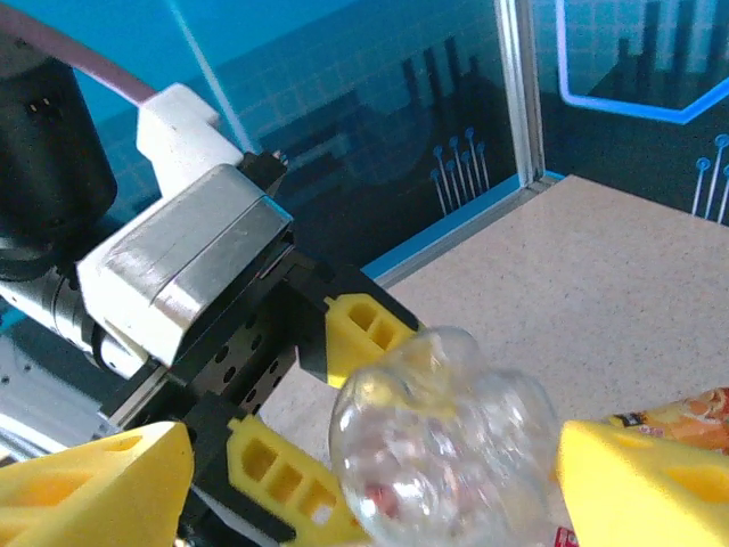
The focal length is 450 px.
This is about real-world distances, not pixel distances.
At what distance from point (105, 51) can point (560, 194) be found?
739 mm

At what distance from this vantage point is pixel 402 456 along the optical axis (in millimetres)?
116

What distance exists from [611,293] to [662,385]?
15.4cm

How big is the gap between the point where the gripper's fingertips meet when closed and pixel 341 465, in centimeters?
3.3

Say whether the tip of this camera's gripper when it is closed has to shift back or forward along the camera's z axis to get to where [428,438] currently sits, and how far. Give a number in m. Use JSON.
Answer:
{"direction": "forward", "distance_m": 0.023}

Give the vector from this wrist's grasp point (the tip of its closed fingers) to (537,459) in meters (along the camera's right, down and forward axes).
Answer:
(0.042, 0.011, 0.018)

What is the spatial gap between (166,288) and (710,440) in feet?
1.568

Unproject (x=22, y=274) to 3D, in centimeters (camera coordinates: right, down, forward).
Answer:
(-14.0, -0.2, 17.9)

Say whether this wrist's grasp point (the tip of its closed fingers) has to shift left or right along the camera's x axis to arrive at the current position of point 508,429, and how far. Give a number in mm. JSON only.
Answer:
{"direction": "right", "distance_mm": 35}

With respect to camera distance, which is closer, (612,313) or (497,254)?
(612,313)

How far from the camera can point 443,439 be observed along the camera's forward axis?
0.115m

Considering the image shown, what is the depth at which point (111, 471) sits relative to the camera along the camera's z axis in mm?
69

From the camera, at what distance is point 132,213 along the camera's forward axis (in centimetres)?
63.0

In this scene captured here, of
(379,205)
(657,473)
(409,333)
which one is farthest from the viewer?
(379,205)

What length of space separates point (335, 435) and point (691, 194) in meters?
0.744

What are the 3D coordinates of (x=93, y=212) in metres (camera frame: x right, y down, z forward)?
(-0.106, -0.025, 0.172)

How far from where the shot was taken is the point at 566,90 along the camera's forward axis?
0.759 metres

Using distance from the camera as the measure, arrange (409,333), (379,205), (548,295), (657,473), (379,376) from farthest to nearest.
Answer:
(379,205) > (548,295) > (409,333) > (379,376) > (657,473)

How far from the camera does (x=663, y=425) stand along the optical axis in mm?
406

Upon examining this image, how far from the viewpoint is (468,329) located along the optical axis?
2.111 ft

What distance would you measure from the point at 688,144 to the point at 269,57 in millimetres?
604

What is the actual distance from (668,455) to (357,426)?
7.3cm

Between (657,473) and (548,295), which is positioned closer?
(657,473)

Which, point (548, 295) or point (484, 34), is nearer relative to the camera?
point (548, 295)

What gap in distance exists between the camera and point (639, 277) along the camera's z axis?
2.020 feet

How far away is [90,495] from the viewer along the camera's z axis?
0.204ft

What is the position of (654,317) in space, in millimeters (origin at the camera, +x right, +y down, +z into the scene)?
(366, 50, 562)
